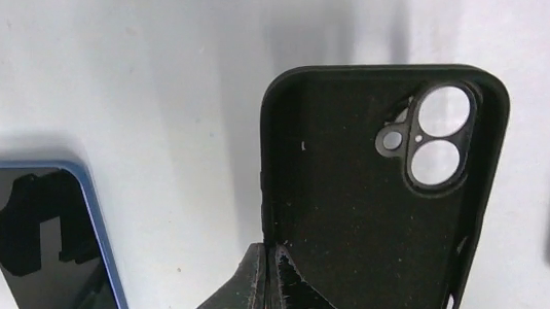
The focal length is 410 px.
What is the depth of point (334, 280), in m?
0.170
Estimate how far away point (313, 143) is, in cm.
14.4
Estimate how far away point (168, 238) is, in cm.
23.9
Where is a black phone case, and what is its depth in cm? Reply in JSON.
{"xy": [377, 246], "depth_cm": 16.3}
